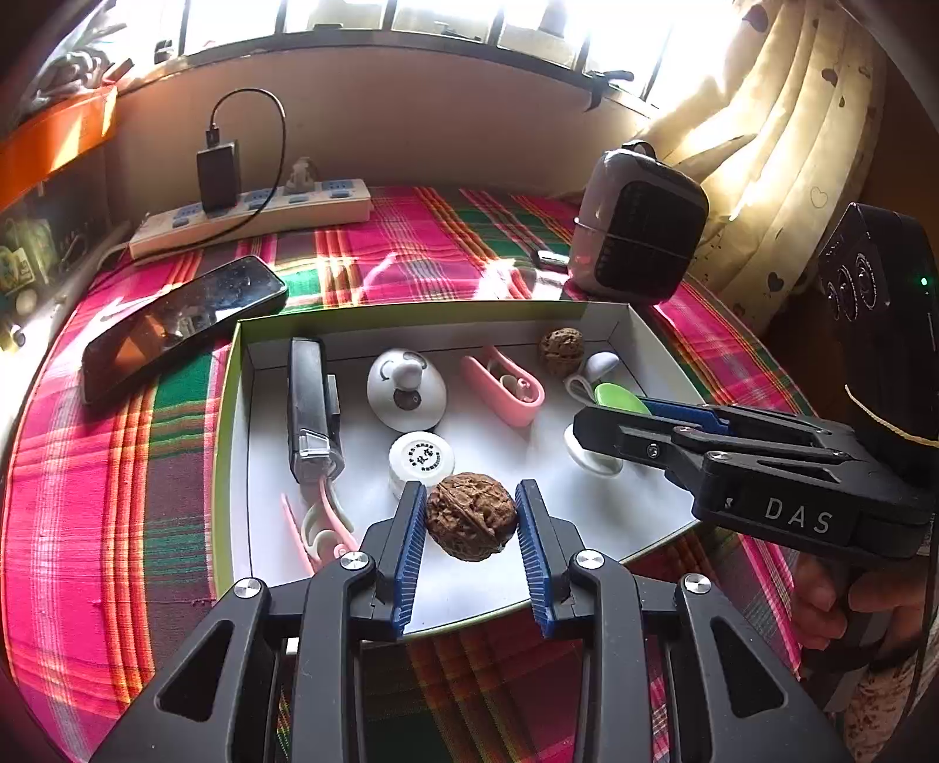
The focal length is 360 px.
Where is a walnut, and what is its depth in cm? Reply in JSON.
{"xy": [470, 512], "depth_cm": 10.2}
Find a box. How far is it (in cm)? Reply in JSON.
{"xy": [634, 512], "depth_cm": 16.4}
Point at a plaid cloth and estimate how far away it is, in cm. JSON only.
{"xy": [510, 689], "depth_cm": 10.4}
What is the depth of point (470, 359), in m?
0.183
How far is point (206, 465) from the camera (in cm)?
13.5
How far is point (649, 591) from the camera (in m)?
0.068
